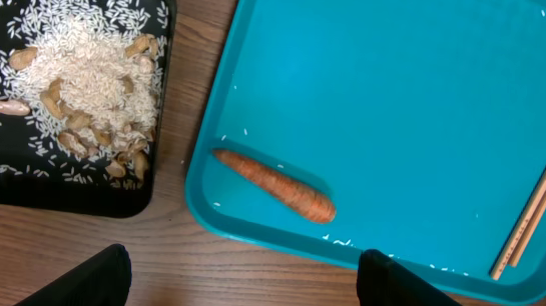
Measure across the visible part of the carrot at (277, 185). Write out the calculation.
Physical size ≈ 12.3 cm
Opposite edges: (216, 150), (334, 217)
Size in pixels = sqrt((334 - 216)^2 + (217 - 150)^2) = 136 px
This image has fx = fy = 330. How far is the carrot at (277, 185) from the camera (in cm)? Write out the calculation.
Depth = focal length * physical size / size in pixels = 330 * 12.3 / 136 = 29.8 cm
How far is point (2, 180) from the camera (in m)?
0.276
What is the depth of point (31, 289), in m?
0.305
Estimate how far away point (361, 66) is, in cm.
28.8
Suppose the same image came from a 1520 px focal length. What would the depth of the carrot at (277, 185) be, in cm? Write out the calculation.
Depth = focal length * physical size / size in pixels = 1520 * 12.3 / 136 = 137.5 cm
